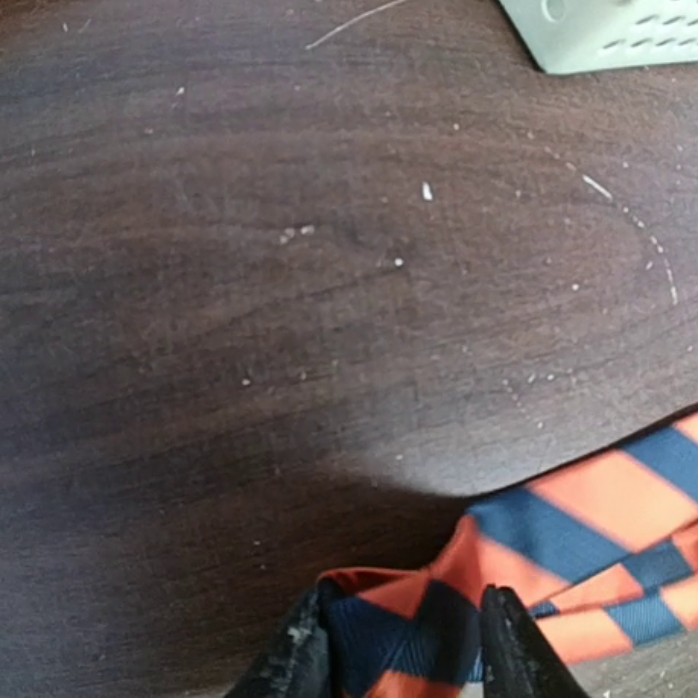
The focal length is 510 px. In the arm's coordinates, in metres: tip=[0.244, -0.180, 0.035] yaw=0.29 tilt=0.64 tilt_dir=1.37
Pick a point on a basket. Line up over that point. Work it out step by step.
Basket: pixel (583, 20)
Spot straight below the gripper: (391, 590)
Offset right in the picture ≈ 0.051 m
Offset up in the picture ≈ 0.147 m
Picture right, in the arm's axes = (cos(yaw), sin(yaw)) = (cos(0.29), sin(0.29)) = (0.958, 0.286)
Picture up, in the arm's axes = (-sin(yaw), cos(yaw)) = (-0.286, 0.958)
Move = offset right * picture right + offset up * picture up = 0.051 * (0.958, 0.286) + 0.147 * (-0.286, 0.958) = (0.007, 0.155) m
New position = tip + move = (0.244, -0.180) + (0.007, 0.155) = (0.251, -0.025) m
Length of the move = sqrt(0.007^2 + 0.155^2) = 0.155 m
Lined up before the move (within 0.02 m)? 0.155 >= 0.02, so no
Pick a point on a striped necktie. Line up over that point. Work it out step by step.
Striped necktie: pixel (621, 549)
Spot straight below the gripper: (391, 590)
Offset right in the picture ≈ 0.078 m
Offset up in the picture ≈ -0.004 m
Picture right, in the arm's axes = (cos(yaw), sin(yaw)) = (cos(0.29), sin(0.29)) = (0.958, 0.286)
Picture up, in the arm's axes = (-sin(yaw), cos(yaw)) = (-0.286, 0.958)
Move = offset right * picture right + offset up * picture up = 0.078 * (0.958, 0.286) + (-0.004) * (-0.286, 0.958) = (0.076, 0.018) m
New position = tip + move = (0.244, -0.180) + (0.076, 0.018) = (0.320, -0.162) m
Length of the move = sqrt(0.076^2 + 0.018^2) = 0.078 m
Lined up before the move (within 0.02 m)? 0.078 >= 0.02, so no
